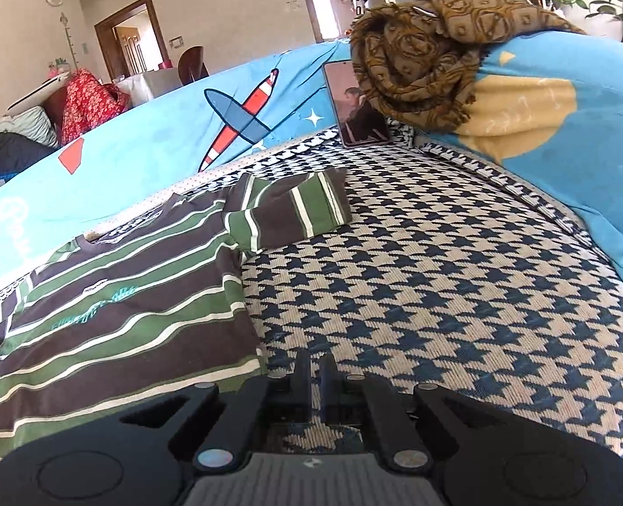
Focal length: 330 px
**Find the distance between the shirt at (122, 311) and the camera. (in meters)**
I'd estimate 0.269 meters.

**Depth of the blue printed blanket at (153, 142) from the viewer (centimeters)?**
That's 48.3 centimeters.

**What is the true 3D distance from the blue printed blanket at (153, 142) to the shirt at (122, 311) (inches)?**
About 13.0 inches apart.

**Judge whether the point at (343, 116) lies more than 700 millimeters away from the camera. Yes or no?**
no

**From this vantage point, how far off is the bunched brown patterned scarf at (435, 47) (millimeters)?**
Roughly 274 millimeters from the viewpoint.

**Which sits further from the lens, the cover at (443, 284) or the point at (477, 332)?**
The cover at (443, 284) sits farther back.

